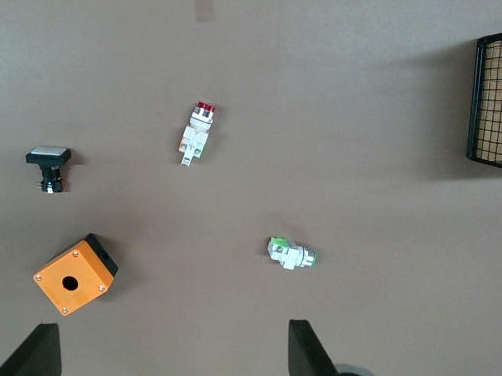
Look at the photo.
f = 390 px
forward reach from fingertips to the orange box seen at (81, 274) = 33.8 cm.
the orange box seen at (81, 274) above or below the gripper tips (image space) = Above.
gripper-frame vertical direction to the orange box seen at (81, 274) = Down.
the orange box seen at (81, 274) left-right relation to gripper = Left.
